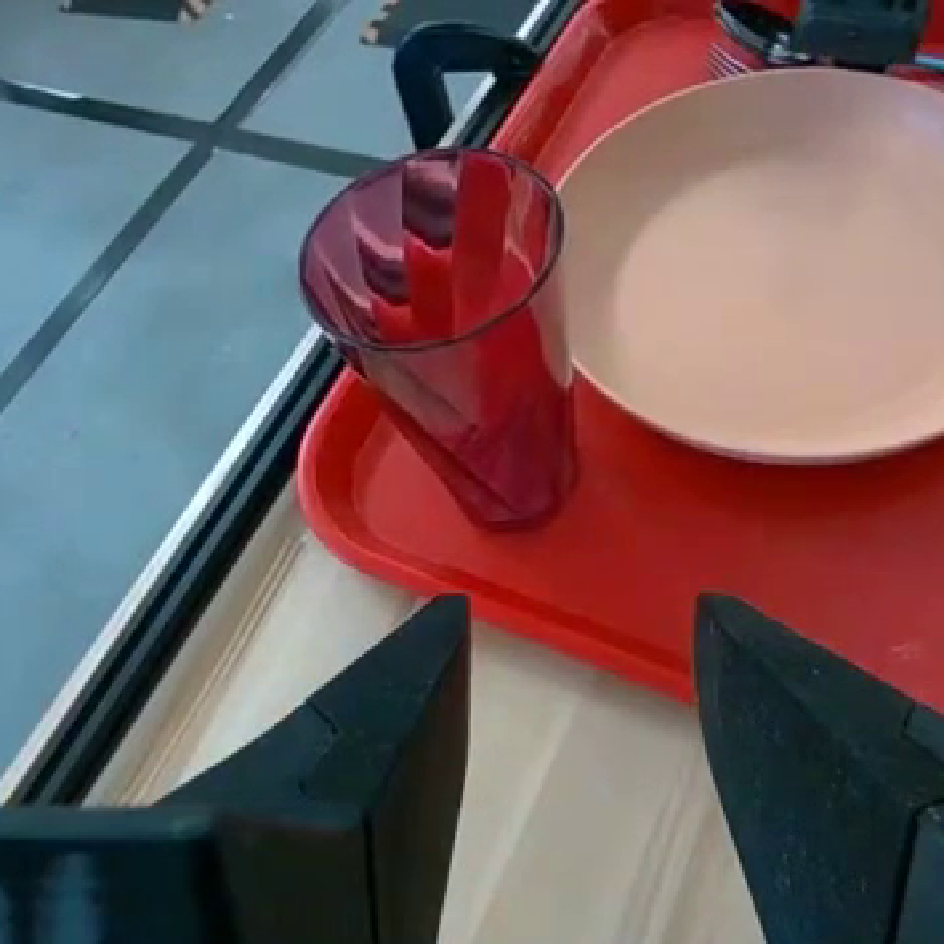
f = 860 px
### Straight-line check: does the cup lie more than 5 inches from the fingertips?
Yes.

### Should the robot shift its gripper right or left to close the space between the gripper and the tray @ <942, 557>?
Right.

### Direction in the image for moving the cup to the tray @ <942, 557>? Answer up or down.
Down.

